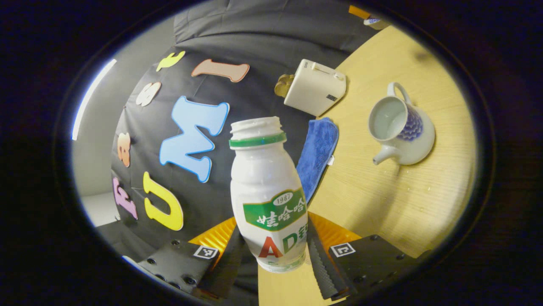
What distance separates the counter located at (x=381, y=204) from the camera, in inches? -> 5.1 in
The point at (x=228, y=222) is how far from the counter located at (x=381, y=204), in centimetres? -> 19.5 cm
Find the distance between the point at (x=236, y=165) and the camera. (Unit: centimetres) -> 8.6 cm
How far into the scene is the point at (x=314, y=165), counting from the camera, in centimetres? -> 34.3 cm
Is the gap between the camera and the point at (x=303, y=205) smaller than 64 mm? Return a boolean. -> False
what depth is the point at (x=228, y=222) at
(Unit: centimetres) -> 11.0 cm
